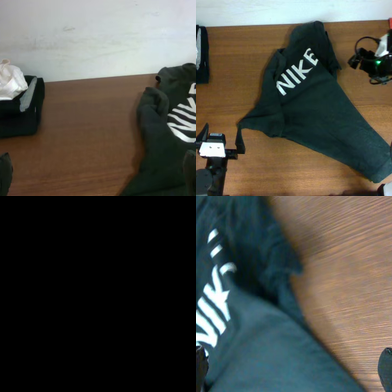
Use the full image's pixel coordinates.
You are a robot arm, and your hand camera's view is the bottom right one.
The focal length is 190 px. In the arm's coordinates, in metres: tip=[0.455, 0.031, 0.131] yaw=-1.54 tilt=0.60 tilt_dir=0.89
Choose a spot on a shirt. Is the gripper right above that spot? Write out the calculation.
Shirt: at (255, 346)
Where the gripper would land: (348, 313)
Offset right in the picture ≈ -0.138 m
Offset up in the picture ≈ -0.063 m
Picture right, in the arm's axes = (cos(yaw), sin(yaw)) = (cos(-1.54), sin(-1.54)) = (0.031, -1.000)
Picture up, in the arm's axes = (-sin(yaw), cos(yaw)) = (1.000, 0.031)
Move = offset right · picture right + offset up · picture up = -0.138 · (0.031, -1.000) + (-0.063) · (1.000, 0.031) = (-0.067, 0.136) m
Goal = tip + move = (0.455, 0.031) + (-0.067, 0.136) = (0.388, 0.167) m
Length of the move = √((-0.067)² + 0.136²) = 0.152 m
Lined up (within 0.02 m)? 0.152 ≥ 0.02, so no
